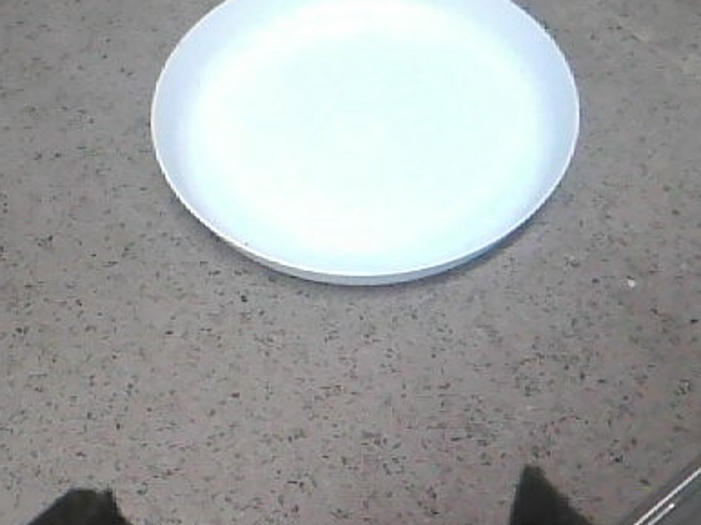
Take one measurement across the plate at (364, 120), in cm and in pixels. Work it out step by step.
Physical span ~ 18.1 cm
Opposite edges: (153, 123), (578, 123)
Apparent span = 578 - 153 = 425 px
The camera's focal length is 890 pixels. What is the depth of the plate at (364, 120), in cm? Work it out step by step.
Distance from the camera = focal length * physical span / apparent span = 890 * 18.1 / 425 = 37.9 cm
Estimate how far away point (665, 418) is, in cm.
32.6
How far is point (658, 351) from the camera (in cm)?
34.1
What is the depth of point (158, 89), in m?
0.39
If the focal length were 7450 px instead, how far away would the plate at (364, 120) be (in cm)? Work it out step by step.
Distance from the camera = focal length * physical span / apparent span = 7450 * 18.1 / 425 = 317.3 cm
